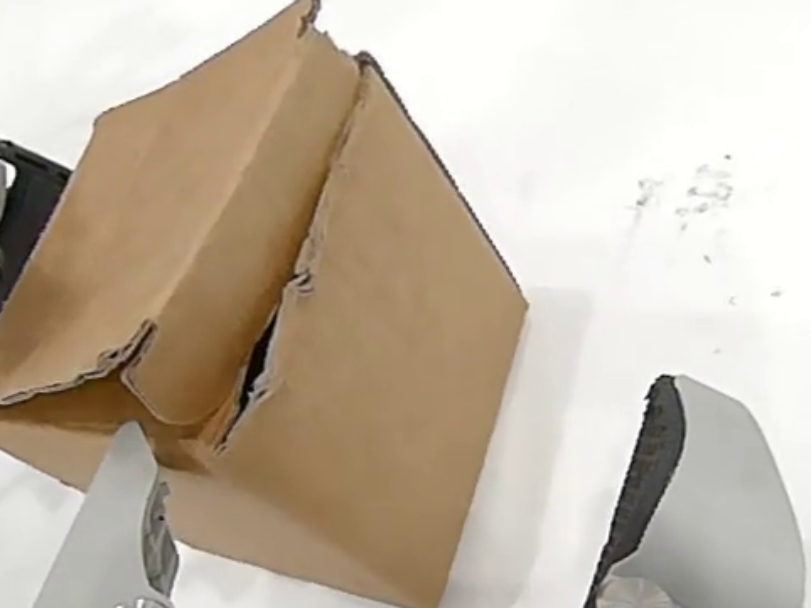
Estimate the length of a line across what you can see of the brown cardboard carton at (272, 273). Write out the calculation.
True size: about 10.1 cm
Opposite edges: (78, 172), (501, 393)
Size in the image = sqrt((501 - 78)^2 + (393 - 172)^2) = 477 px
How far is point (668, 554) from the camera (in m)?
0.089
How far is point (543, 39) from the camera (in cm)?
25.5
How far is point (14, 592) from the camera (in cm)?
25.2
